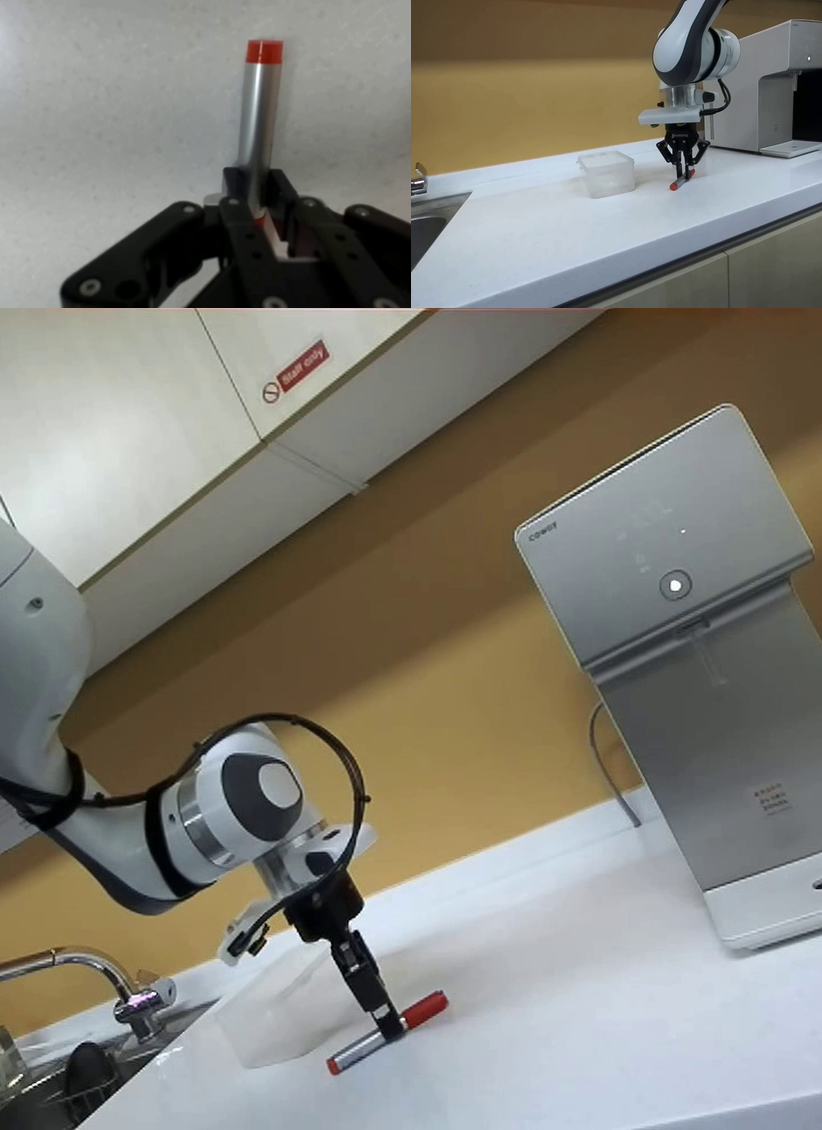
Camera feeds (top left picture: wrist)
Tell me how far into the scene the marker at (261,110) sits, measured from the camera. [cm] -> 15.2 cm.
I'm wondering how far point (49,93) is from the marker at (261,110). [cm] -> 10.6 cm.
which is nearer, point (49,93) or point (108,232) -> Point (49,93).
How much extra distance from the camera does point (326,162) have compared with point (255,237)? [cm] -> 7.8 cm.
